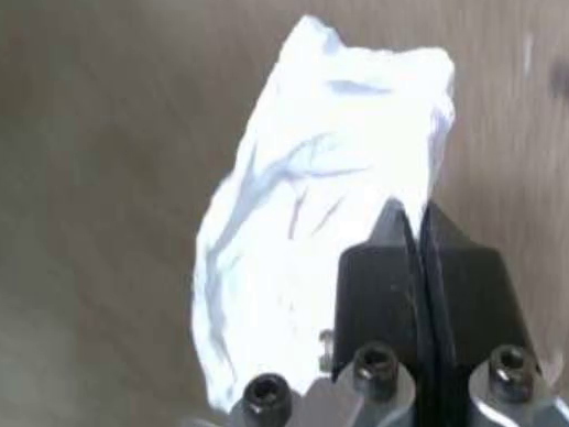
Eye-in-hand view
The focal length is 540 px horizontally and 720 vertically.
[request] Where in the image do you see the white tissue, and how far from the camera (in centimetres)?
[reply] (308, 162), 15 cm
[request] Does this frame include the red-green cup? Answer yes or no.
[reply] no
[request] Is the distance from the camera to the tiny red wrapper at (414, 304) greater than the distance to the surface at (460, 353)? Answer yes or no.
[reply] not visible
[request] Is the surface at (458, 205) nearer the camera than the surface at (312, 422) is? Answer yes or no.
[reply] no
